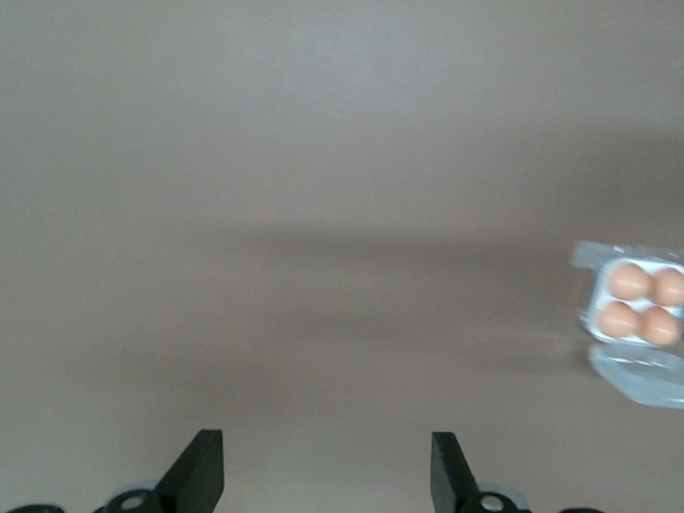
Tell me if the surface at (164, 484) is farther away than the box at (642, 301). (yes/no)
No
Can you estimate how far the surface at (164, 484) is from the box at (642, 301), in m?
Somewhere around 0.545 m.
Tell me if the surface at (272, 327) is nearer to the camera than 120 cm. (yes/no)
Yes
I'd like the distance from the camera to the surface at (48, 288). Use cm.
Looks like 54.4 cm.
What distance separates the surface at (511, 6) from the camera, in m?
0.465 m or so.
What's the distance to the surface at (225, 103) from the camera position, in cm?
I'd estimate 49.1 cm.
